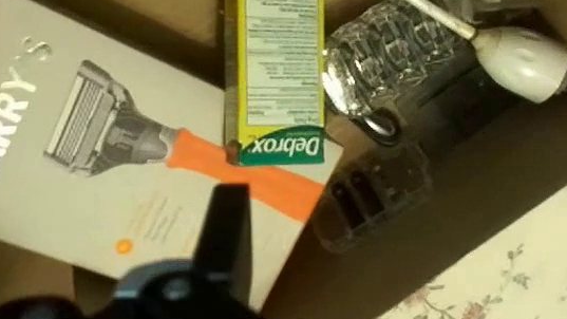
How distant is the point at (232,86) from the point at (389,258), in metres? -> 0.125 metres
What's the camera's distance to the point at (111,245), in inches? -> 15.8 inches
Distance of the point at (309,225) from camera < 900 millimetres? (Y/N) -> Y
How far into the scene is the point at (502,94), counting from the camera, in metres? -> 0.440 metres
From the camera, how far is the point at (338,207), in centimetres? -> 45.1 centimetres
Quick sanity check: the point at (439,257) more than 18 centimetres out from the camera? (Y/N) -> Y
